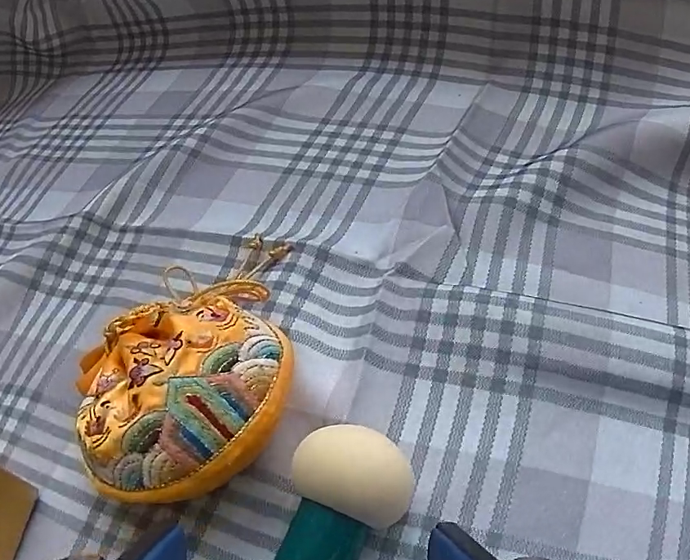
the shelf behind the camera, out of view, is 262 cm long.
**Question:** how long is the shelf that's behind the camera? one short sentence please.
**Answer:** the shelf is 262 cm long.

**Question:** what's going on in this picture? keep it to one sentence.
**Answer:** a rounded, colorfully stitched drawstring bag and an object with a cream domed top and green stem are lying on a grey and white plaid cloth, with gripper tips peeking in at the bottom.

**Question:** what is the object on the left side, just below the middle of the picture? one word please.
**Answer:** pouch

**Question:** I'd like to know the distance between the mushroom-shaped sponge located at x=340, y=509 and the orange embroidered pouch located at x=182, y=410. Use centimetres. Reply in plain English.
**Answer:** The orange embroidered pouch located at x=182, y=410 lies at a distance from the mushroom-shaped sponge located at x=340, y=509 of about 5.6cm.

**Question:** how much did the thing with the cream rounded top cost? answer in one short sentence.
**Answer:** i can't tell its price from a photo.

